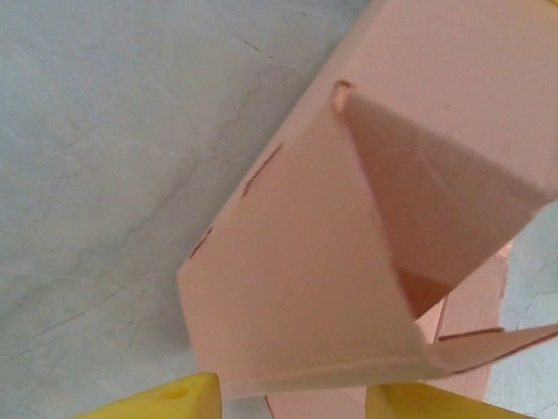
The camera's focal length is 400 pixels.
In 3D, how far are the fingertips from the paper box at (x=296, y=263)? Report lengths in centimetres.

3.6 cm away.

